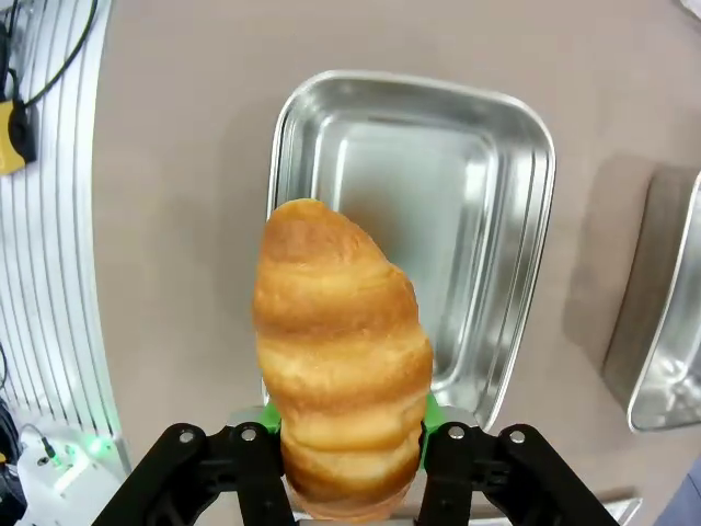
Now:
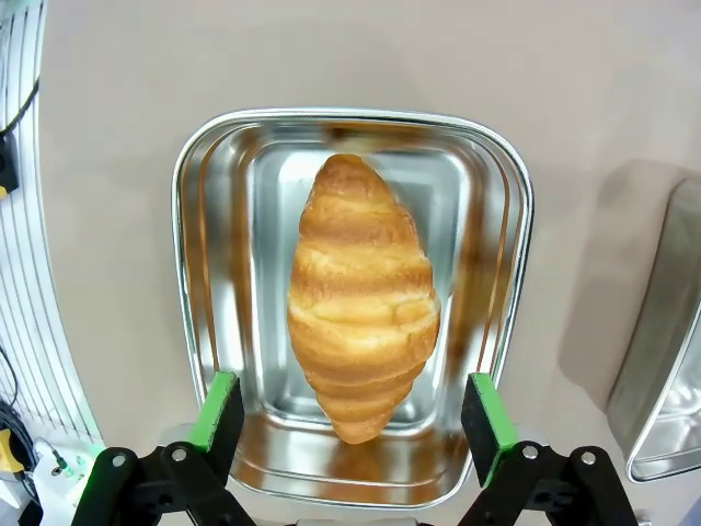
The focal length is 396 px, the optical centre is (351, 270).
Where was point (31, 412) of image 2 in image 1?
[18, 399]
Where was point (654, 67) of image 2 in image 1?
[637, 82]
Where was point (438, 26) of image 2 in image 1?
[474, 39]
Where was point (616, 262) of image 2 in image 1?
[607, 237]
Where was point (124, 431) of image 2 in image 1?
[143, 399]
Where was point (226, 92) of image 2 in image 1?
[297, 73]
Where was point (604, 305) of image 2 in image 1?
[598, 273]
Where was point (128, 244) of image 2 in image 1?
[184, 202]
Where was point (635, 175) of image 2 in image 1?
[621, 167]
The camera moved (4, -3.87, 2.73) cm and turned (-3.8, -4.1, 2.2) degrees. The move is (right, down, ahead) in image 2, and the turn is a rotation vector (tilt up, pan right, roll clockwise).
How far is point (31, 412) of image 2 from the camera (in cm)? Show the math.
In image 1: (18, 399)
Lens distortion: too large to triangulate
Estimated depth ≈ 47.9 cm
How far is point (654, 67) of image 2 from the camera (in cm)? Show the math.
In image 1: (637, 82)
Lens distortion: too large to triangulate
Estimated depth ≈ 14.3 cm
